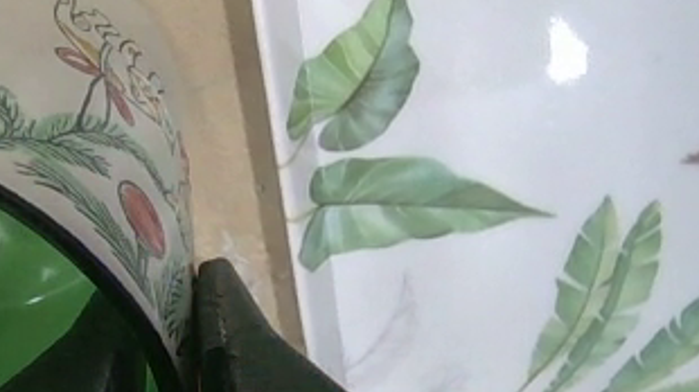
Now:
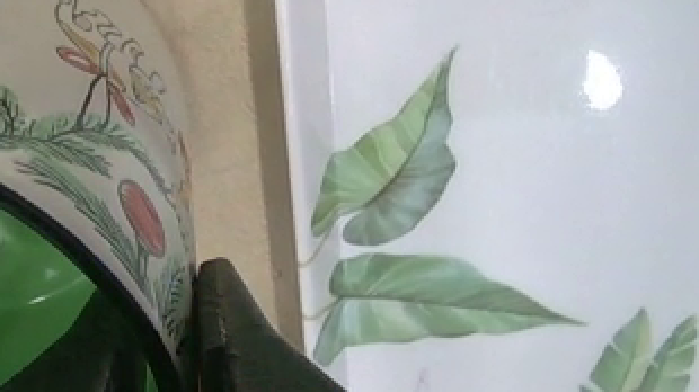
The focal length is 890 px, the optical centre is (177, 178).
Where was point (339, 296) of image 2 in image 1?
[320, 203]
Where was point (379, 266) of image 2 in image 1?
[356, 172]
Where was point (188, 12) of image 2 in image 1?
out of view
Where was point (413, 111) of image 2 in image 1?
[375, 14]
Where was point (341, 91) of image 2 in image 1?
out of view
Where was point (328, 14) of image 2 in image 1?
out of view
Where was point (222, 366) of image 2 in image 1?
on the gripper
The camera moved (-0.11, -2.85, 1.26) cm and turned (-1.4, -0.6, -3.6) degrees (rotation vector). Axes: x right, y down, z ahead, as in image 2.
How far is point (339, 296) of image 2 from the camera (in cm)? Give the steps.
Same point in image 1: (320, 203)
Lens distortion: small
Without the rotation = (320, 203) rotated by (1.4, 0.6, 3.6) degrees = (328, 191)
Disparity in y = 191 - 296 = -105 px
Pixels from centre = 191 - 178 = 13 px
Depth = (focal length * move down - pixels from centre * move ahead) / disparity = (890 * (-2.85) - 13 * 1.26) / (-105) = (-2536.5 - 16.38) / (-105) = -2552.88 / (-105) = 24.3 cm
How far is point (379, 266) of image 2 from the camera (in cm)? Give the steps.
Same point in image 1: (356, 172)
Lens distortion: small
Without the rotation = (356, 172) rotated by (1.4, 0.6, 3.6) degrees = (366, 162)
Disparity in y = 162 - 266 = -104 px
Pixels from centre = 162 - 178 = -16 px
Depth = (focal length * move down - pixels from centre * move ahead) / disparity = (890 * (-2.85) - (-16) * 1.26) / (-104) = (-2536.5 - (-20.16)) / (-104) = -2516.34 / (-104) = 24.2 cm
